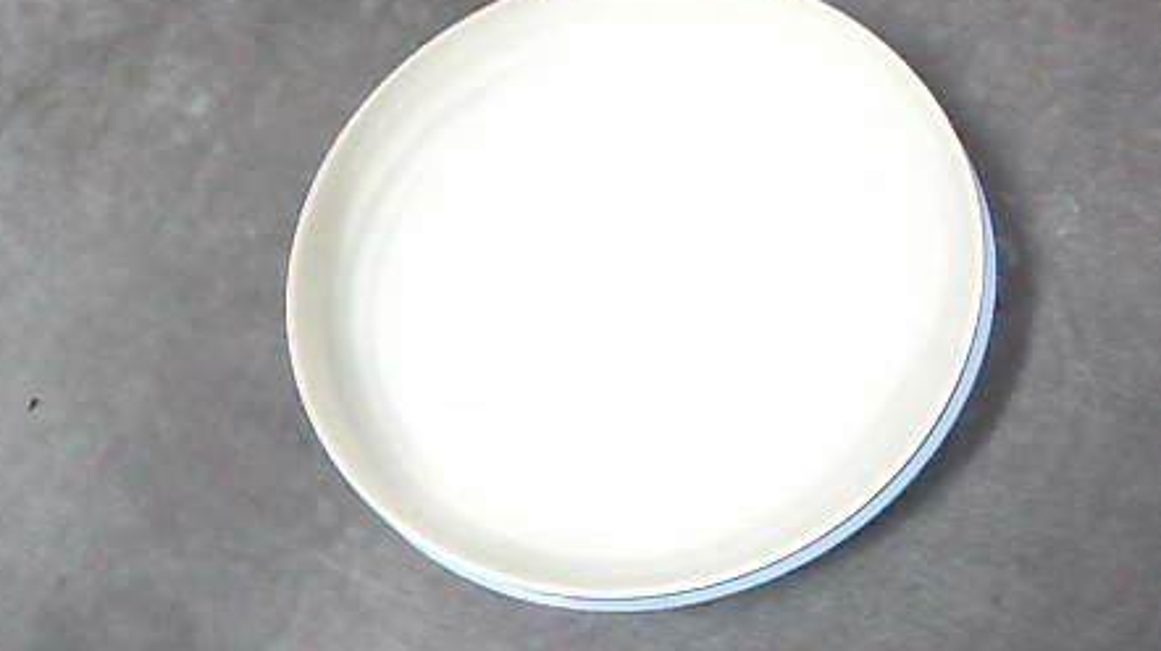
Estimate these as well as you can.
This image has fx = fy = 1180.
- the white plate near [639, 279], width
(A) 14 cm (B) 20 cm (C) 30 cm
- (B) 20 cm
- how far away is the white plate near [639, 279] from the camera in this shot
(A) 61 cm (B) 38 cm (C) 99 cm (D) 23 cm
- (B) 38 cm
- Along the viewing direction, how far away is the blue plate near [973, 368]?
(A) 21 cm (B) 32 cm (C) 48 cm (D) 14 cm
- (B) 32 cm
